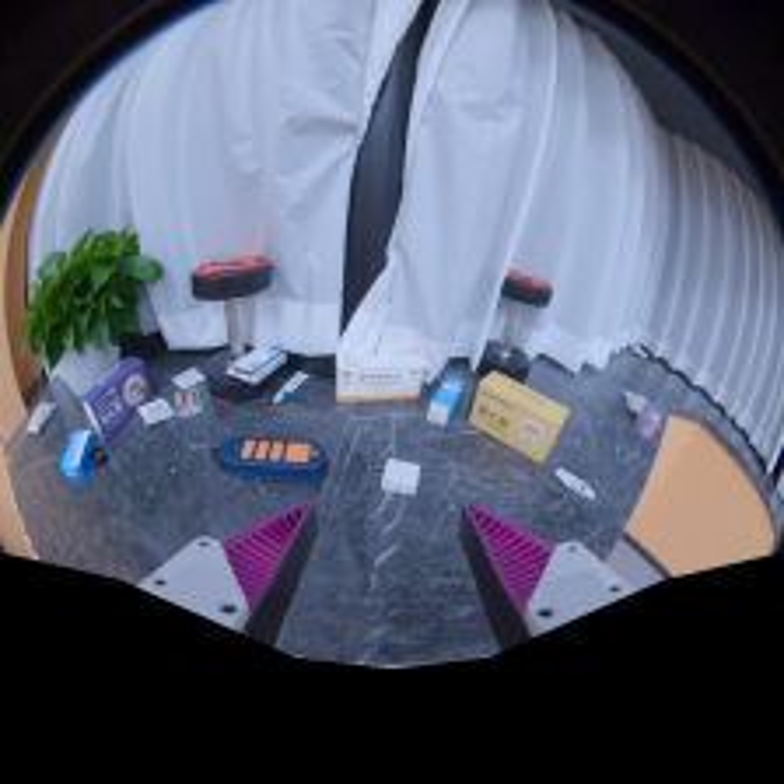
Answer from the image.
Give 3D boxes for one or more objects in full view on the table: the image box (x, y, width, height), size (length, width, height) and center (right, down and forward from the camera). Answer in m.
small white box: [382, 458, 38, 36]; [0.049, 0.041, 0.023]; [0.014, 0.131, 0.453] m

